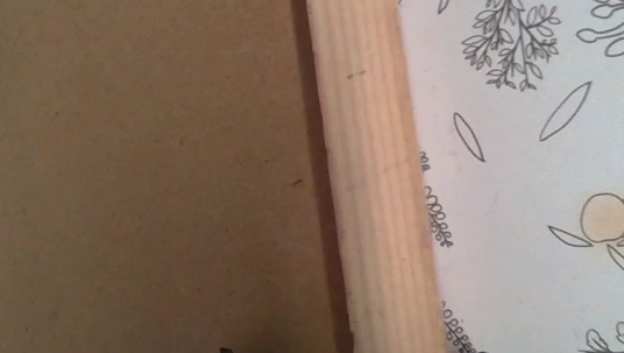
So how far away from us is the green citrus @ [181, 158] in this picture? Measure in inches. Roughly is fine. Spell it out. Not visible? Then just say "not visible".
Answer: not visible
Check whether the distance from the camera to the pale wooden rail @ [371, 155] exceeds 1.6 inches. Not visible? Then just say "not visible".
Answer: Yes.
